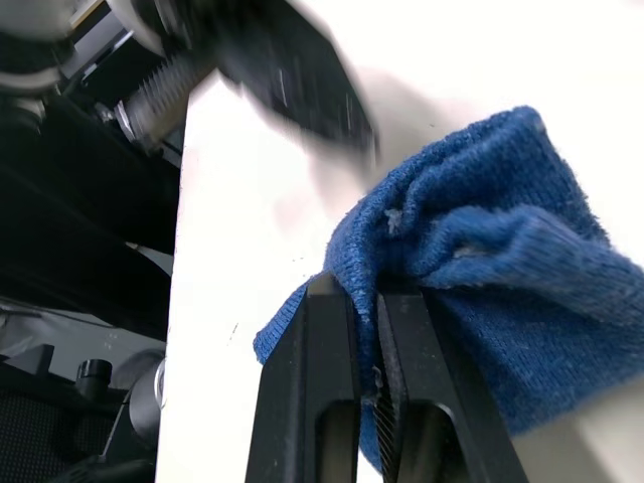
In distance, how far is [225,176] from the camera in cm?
24.8

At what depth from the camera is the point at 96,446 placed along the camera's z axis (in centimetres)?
39.9

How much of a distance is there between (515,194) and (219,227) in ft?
0.57

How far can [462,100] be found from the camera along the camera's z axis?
17.3 cm

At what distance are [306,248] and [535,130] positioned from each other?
0.382ft

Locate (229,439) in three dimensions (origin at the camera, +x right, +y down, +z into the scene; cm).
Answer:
(-3.4, 7.3, 14.6)

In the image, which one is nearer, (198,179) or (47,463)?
(198,179)

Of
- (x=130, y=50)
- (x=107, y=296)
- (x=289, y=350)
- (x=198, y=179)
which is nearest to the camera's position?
(x=289, y=350)

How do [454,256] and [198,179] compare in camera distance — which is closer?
[454,256]

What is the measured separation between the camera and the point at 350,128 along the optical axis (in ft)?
0.36

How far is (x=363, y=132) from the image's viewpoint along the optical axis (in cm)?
10.9

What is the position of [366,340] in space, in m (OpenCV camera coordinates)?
(0.008, 0.018, 0.074)

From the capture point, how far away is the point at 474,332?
0.08m

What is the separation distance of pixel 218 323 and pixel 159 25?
0.403ft

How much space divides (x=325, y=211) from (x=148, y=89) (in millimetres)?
88

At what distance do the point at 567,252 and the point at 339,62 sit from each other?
0.269 feet

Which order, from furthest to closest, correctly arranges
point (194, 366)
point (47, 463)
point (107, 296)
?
point (107, 296)
point (47, 463)
point (194, 366)

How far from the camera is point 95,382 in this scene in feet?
1.49

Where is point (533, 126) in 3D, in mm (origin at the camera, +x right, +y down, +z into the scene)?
(40, -22, 73)

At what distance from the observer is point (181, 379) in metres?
0.18

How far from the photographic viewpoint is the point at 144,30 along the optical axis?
132mm

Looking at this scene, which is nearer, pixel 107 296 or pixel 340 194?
pixel 340 194

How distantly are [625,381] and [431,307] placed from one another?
45 mm
